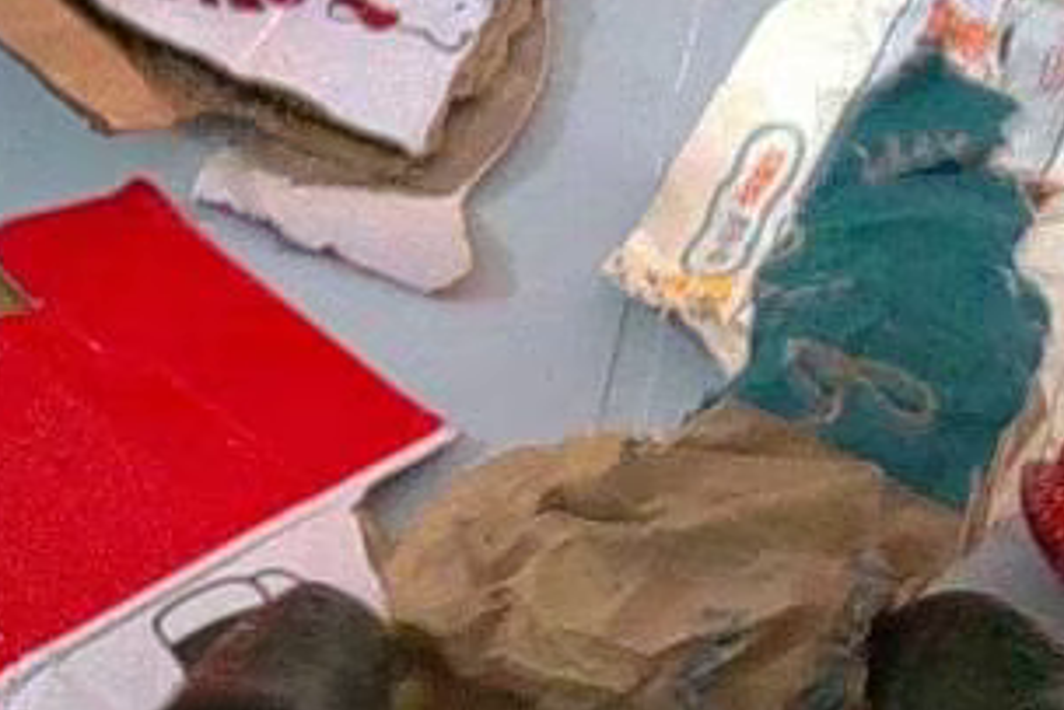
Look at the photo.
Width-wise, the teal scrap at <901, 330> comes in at 2.2 centimeters.
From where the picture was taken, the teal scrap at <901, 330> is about 11.1 centimeters away.
